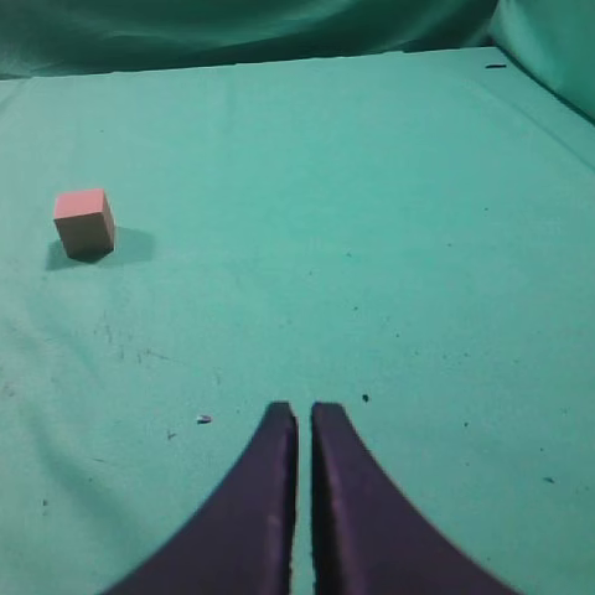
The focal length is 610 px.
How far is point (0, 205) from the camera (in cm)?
47.1
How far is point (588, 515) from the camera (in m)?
0.238
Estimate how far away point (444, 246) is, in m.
0.389
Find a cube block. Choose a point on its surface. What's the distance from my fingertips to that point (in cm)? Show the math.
Where the fingertips would meet: at (299, 402), depth ≈ 12.1 cm
Cube block: at (84, 221), depth ≈ 39.2 cm
Forward = object depth - fingertip depth = 39.2 - 12.1 = 27.1 cm
Right of the fingertips ≈ -14.0 cm
Down from the fingertips ≈ -6.0 cm
Total distance = √(forward² + right² + down²) = √(27.1² + (-14.0)² + (-6.0)²) = 31.1 cm
